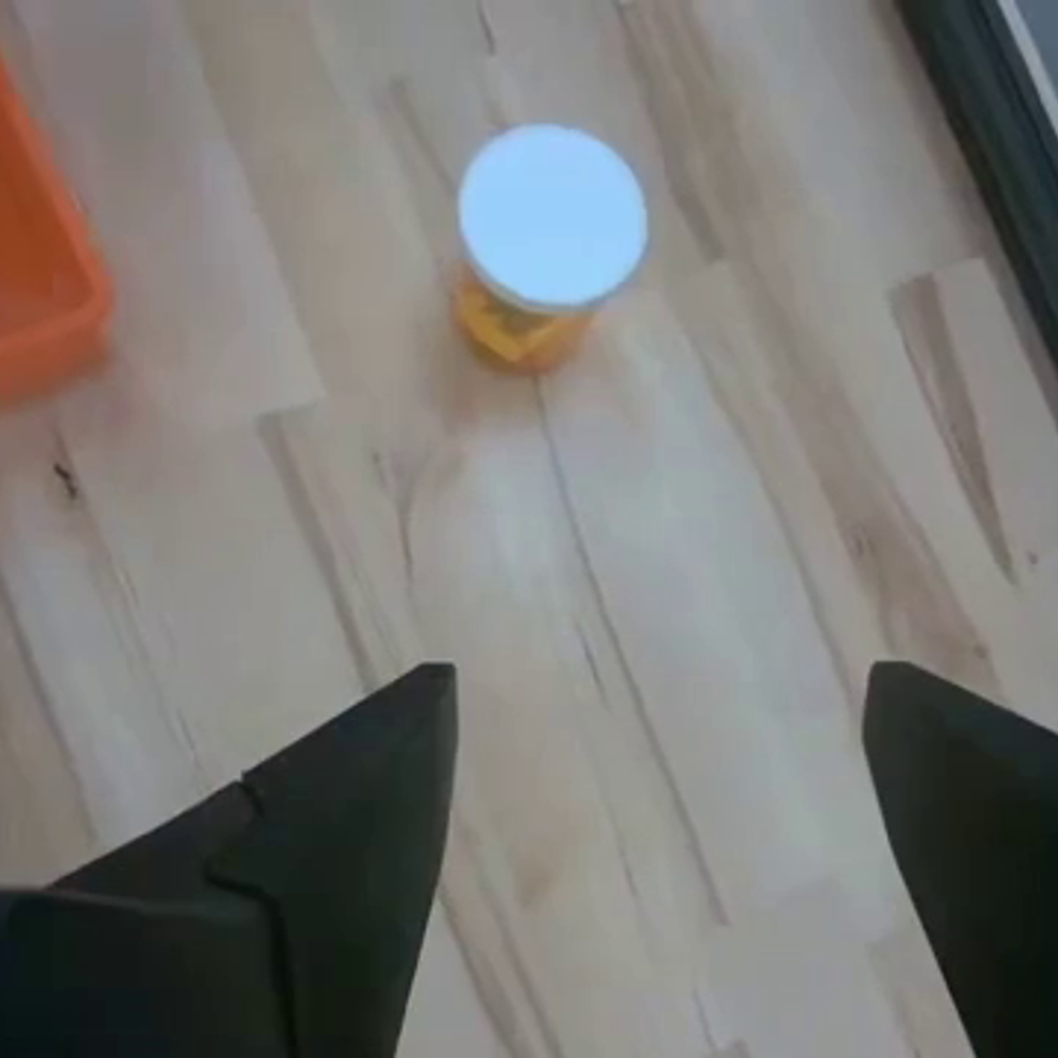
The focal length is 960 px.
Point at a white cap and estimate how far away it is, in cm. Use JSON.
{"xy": [553, 210], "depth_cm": 22.2}
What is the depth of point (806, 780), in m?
0.283
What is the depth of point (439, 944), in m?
0.258
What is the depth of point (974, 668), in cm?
29.7
